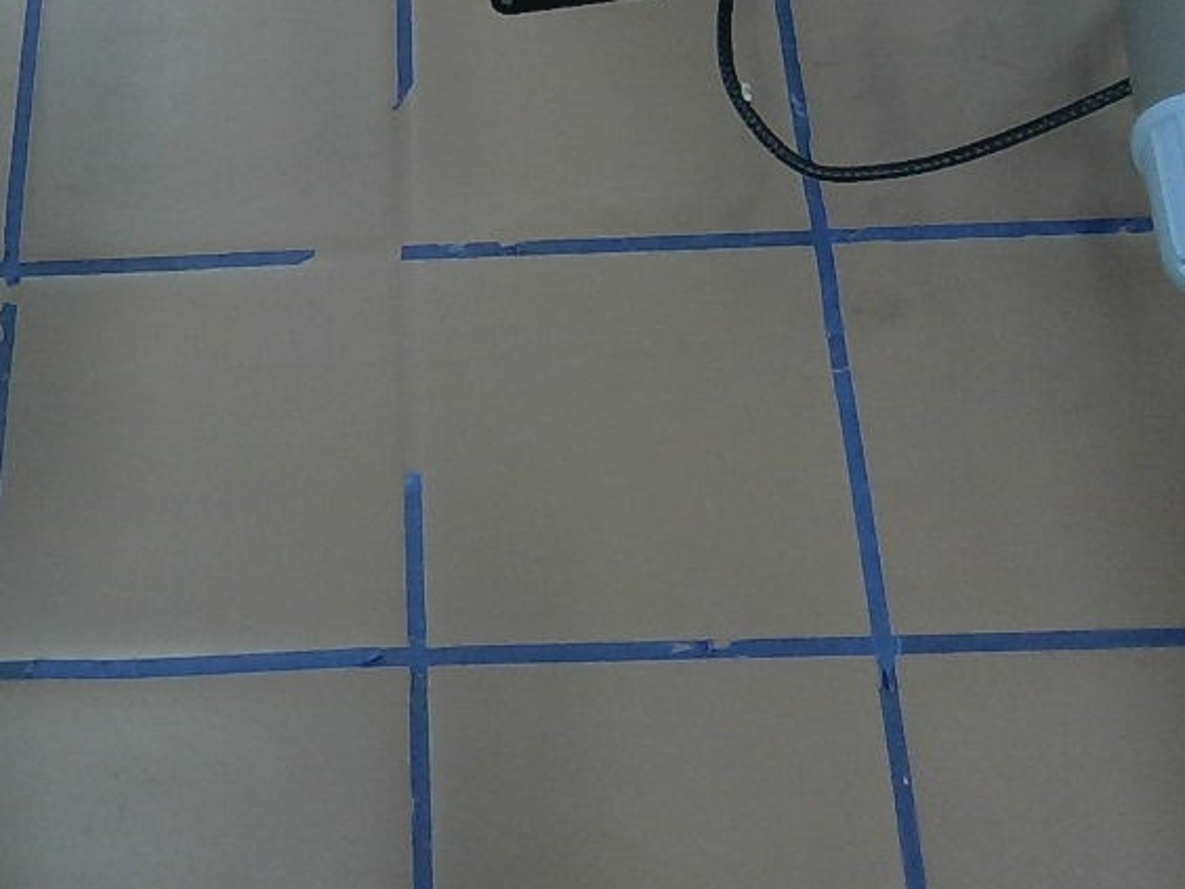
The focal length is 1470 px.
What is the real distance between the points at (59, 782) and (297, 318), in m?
0.287
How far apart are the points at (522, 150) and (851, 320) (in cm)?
22.0
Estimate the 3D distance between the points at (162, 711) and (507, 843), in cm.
19.1
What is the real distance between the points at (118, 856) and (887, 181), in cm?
58.1
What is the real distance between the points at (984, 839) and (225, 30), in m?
0.636
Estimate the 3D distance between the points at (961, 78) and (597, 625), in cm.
41.2
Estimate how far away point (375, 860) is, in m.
0.742
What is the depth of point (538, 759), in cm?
76.1
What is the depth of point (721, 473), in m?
0.820
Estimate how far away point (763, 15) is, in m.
0.942
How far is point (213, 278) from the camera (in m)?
0.880
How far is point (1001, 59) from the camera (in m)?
0.913
